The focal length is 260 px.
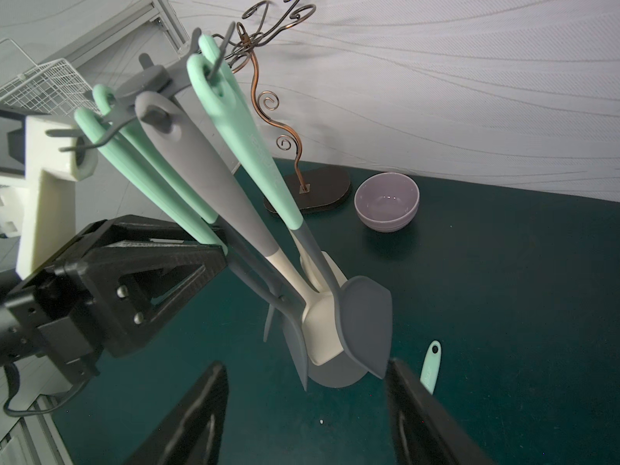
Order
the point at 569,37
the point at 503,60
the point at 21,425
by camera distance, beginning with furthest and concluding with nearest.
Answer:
the point at 21,425 → the point at 503,60 → the point at 569,37

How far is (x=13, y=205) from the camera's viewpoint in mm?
146

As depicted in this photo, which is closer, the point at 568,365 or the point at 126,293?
the point at 126,293

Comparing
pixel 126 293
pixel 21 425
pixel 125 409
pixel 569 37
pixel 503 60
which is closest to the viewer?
pixel 126 293

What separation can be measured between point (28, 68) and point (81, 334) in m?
0.539

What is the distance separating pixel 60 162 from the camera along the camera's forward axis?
0.435ft

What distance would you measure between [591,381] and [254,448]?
443 millimetres

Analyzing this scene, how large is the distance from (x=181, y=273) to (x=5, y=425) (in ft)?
2.252

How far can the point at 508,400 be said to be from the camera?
0.340 metres

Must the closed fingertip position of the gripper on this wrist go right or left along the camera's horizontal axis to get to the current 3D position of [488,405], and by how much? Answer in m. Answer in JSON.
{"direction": "right", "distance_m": 0.228}

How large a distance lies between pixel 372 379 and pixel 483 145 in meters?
0.424

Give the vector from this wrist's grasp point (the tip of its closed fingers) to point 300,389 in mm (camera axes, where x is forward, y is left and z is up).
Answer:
(317, 13, -180)

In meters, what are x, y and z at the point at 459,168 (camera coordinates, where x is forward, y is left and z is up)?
(0.537, -0.303, 0.122)

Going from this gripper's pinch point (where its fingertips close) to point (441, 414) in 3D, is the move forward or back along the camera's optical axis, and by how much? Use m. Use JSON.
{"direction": "back", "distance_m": 0.024}

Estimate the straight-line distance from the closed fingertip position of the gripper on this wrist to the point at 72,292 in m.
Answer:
0.152

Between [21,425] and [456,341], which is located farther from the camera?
[21,425]

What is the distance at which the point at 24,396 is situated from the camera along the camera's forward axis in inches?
20.55

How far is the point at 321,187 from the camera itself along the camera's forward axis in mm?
630

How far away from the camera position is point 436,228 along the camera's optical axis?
505 mm

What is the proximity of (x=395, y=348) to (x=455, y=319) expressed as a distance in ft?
0.327

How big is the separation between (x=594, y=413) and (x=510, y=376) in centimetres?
7.9

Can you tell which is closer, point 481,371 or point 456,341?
point 481,371

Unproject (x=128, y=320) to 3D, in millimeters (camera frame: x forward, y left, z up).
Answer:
(158, 111, -50)

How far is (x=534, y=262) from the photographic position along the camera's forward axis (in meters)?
0.422

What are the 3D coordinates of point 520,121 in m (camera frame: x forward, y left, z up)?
(0.423, -0.336, 0.167)

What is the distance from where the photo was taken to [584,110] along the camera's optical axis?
0.373m

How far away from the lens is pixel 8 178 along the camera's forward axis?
13.6 cm
